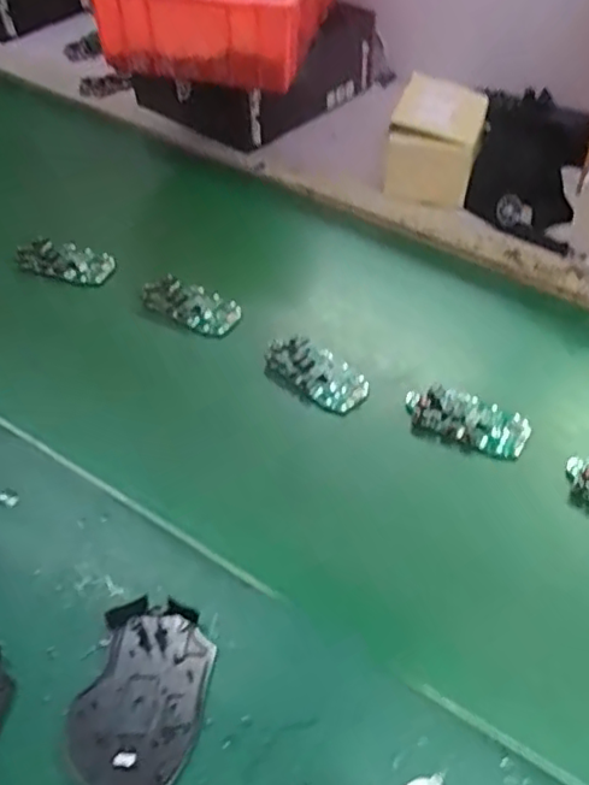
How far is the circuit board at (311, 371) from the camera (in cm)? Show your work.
Edge pixels: (270, 346), (362, 403)
Actual size ≈ 9.1 cm
Size in pixels = √((362 - 270)² + (403 - 346)²) = 108 px
Focal length ≈ 710 px
Depth = focal length · actual size / size in pixels = 710 · 9.1 / 108 = 59.8 cm
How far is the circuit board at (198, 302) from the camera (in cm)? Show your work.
Edge pixels: (144, 286), (236, 326)
Actual size ≈ 9.1 cm
Size in pixels = √((236 - 144)² + (326 - 286)²) = 100 px
Depth = focal length · actual size / size in pixels = 710 · 9.1 / 100 = 64.6 cm
